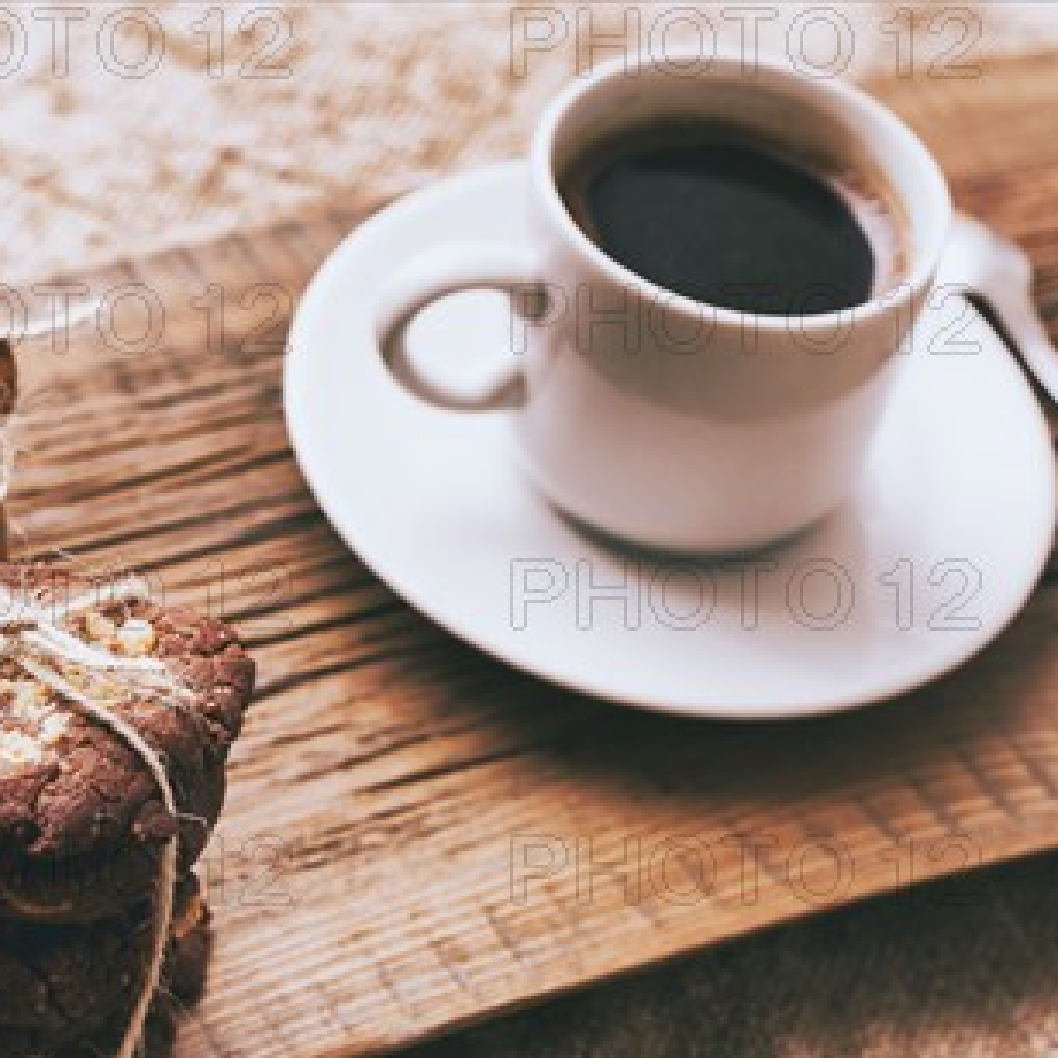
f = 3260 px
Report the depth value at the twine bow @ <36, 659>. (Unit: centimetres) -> It's about 46.7 cm away.
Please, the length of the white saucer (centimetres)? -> 13.4 cm, roughly.
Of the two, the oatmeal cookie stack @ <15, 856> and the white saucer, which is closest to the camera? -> The oatmeal cookie stack, by the look of it.
